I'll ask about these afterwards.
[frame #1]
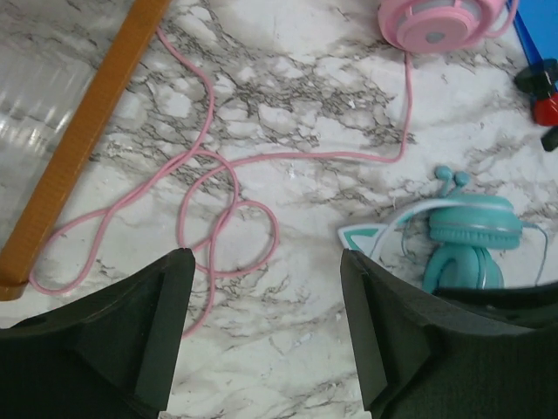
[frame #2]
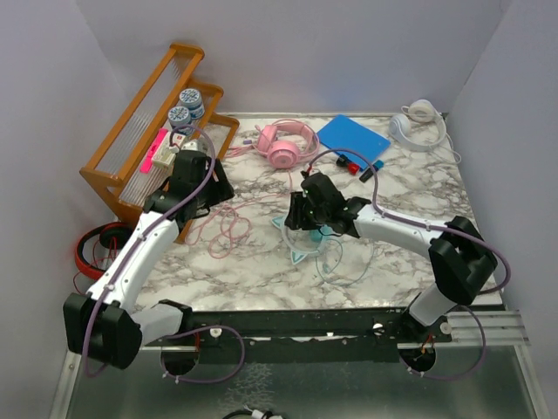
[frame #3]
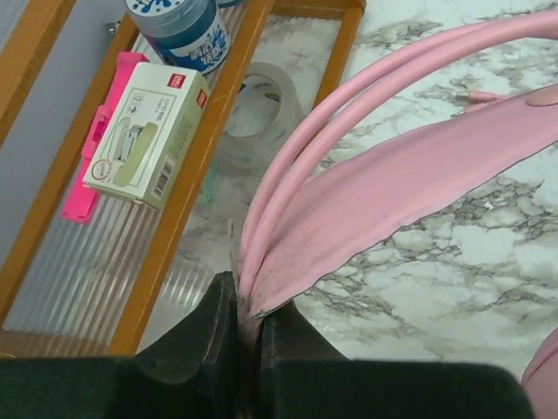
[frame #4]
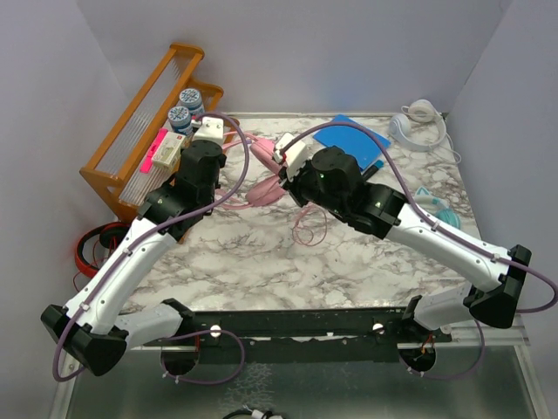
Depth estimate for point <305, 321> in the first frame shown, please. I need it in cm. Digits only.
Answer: 35.3
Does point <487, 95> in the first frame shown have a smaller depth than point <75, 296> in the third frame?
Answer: no
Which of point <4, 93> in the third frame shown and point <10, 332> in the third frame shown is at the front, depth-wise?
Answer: point <4, 93> in the third frame shown
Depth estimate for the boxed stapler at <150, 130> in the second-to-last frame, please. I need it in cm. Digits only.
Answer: 31.9
